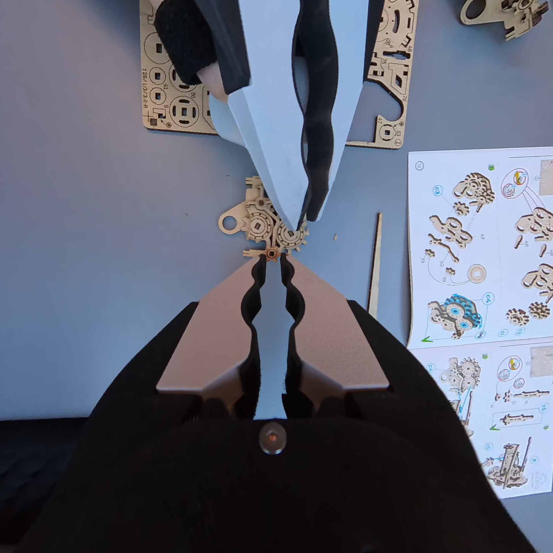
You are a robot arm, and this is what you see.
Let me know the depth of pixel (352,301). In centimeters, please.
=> 9.5
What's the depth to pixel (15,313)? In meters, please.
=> 0.167
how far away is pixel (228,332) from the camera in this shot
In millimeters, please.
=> 81
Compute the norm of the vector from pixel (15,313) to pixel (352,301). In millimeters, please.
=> 231
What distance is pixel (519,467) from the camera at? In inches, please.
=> 8.3
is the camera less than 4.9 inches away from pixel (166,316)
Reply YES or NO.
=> NO
